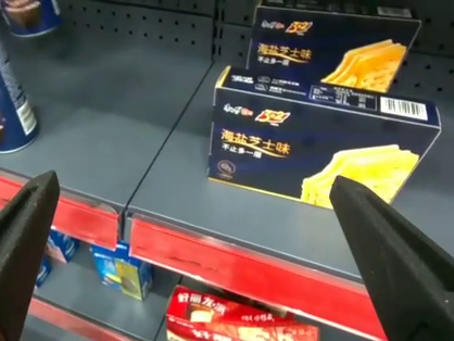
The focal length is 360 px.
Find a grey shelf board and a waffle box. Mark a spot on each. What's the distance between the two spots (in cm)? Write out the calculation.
Grey shelf board: at (110, 88), depth ≈ 47.7 cm
Waffle box: at (300, 134), depth ≈ 30.4 cm
Difference in the image plane ≈ 21.2 cm
Depth difference = 47.7 − 30.4 = 17.3 cm
Total distance = √(difference in the image plane² + depth difference²) = √(21.2² + 17.3²) = 27.4 cm
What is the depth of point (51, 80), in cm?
48.7
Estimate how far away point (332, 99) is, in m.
0.286
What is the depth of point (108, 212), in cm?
34.9
